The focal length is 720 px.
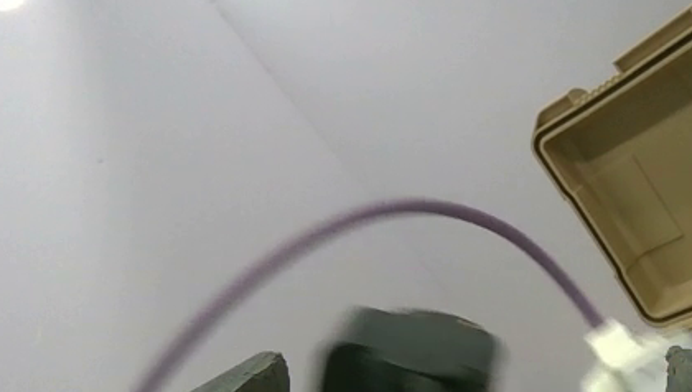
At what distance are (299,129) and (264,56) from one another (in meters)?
0.11

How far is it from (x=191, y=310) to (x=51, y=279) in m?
0.16

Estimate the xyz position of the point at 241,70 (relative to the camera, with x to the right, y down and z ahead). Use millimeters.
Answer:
(-145, -180, 1115)

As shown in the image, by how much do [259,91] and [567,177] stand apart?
1.870 feet

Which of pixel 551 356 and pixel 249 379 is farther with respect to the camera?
pixel 551 356

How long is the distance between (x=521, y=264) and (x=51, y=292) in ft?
1.92

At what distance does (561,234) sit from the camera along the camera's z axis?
90.4 centimetres

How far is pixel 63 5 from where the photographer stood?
1.03 metres

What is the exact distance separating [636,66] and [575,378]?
23.36 inches

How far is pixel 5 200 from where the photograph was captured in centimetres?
90.3

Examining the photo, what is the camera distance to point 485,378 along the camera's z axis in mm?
257

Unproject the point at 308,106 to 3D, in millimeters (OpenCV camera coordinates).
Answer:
(-49, -130, 1108)

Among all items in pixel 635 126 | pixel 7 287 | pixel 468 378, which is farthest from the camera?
pixel 7 287

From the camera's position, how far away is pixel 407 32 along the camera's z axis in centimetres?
92.1

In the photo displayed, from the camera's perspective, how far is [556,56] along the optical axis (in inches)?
31.26

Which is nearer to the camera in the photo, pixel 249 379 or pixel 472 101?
pixel 249 379

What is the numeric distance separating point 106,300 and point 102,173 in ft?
0.54

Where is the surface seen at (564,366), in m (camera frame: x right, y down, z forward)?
(0.327, 0.255, 1.023)

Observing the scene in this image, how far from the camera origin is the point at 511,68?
83.9 centimetres

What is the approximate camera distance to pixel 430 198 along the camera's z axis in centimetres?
103.4

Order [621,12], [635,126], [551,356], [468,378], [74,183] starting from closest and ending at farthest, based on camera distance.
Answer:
[468,378] → [635,126] → [621,12] → [74,183] → [551,356]

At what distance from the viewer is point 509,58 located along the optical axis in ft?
2.74
